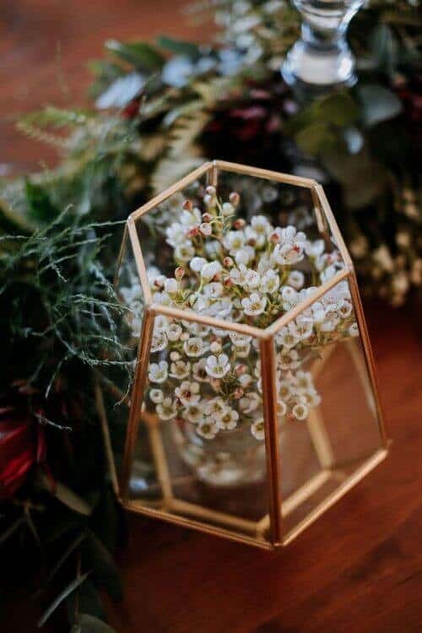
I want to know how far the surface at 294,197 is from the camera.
I'd say 465 mm.
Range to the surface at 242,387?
Around 440 mm.
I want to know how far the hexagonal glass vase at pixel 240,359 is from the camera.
463 mm from the camera.
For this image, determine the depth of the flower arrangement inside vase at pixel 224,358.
It's 424 mm away.
